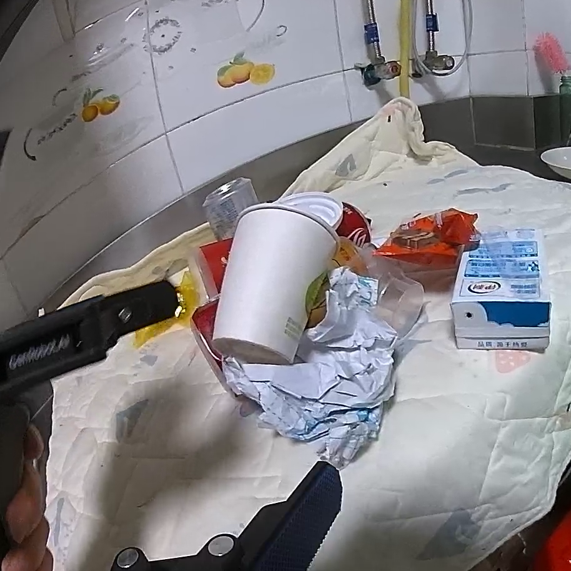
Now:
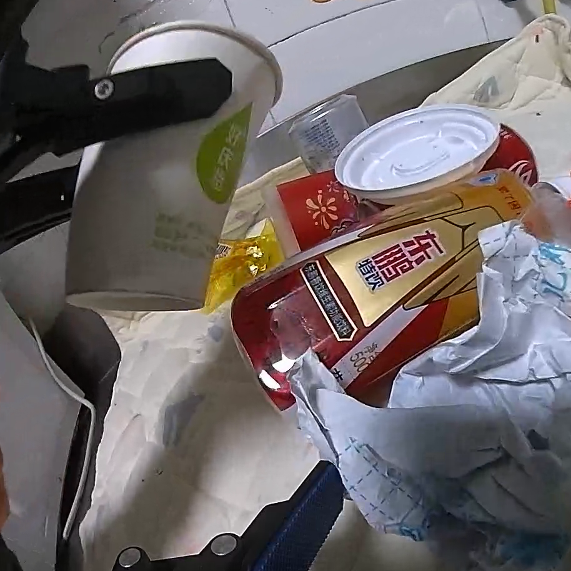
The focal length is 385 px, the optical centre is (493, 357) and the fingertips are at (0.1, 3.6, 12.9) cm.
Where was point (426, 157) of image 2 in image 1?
[295, 229]
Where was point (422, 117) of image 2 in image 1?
[289, 202]
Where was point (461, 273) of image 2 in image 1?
[319, 295]
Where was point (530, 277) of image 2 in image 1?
[354, 295]
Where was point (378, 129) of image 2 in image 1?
[261, 209]
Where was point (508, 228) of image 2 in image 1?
[342, 270]
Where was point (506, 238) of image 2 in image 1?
[342, 275]
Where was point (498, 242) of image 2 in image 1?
[337, 277]
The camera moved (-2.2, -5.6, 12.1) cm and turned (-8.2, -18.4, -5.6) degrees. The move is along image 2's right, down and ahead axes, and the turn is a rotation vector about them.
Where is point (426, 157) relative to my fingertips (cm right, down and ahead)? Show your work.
Match in image 1: (295, 229)
Lens distortion: too large to triangulate
Estimated depth: about 19.6 cm
Right of the camera: about -3.8 cm
Down from the camera: about -11.4 cm
From the fingertips = (right, down, depth) - fingertips = (-3.8, -11.4, 19.6) - (0.1, 3.6, 12.9) = (-3.9, -15.0, 6.7) cm
Between the fingers? no
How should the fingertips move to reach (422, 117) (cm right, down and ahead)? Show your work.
Match in image 1: (289, 202)
Lens distortion: too large to triangulate
Estimated depth: about 21.4 cm
Right of the camera: about -4.7 cm
Down from the camera: about -15.7 cm
From the fingertips = (right, down, depth) - fingertips = (-4.7, -15.7, 21.4) - (0.1, 3.6, 12.9) = (-4.8, -19.3, 8.5) cm
Between the fingers? no
